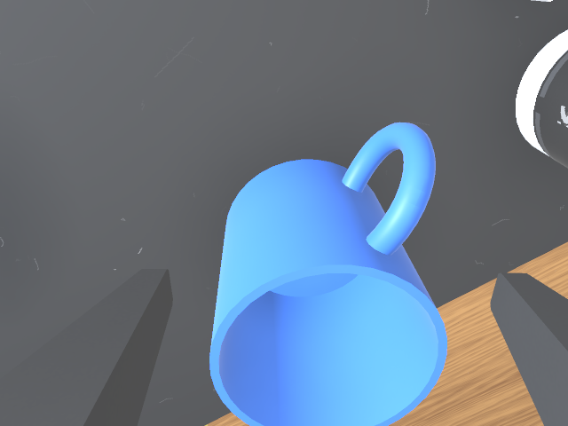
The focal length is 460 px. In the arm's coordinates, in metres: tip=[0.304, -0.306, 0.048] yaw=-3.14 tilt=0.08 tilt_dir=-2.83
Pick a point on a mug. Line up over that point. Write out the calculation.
Mug: at (327, 319)
Where the gripper would land: (298, 148)
Offset right in the image: about 0.014 m
Offset up in the image: about -0.080 m
Image right, in the arm's axes = (cos(yaw), sin(yaw)) = (cos(-3.14), sin(-3.14)) = (-1.000, -0.002)
Image up, in the arm's axes = (-sin(yaw), cos(yaw)) = (0.002, -1.000)
Move = offset right * image right + offset up * image up = 0.014 * (-1.000, -0.002) + (-0.080) * (0.002, -1.000) = (-0.014, 0.080) m
Target = tip + move = (0.304, -0.306) + (-0.014, 0.080) = (0.290, -0.226) m
Length of the move = sqrt((-0.014)^2 + 0.080^2) = 0.081 m
Lined up to begin with (within 0.02 m)? 0.081 >= 0.02, so no
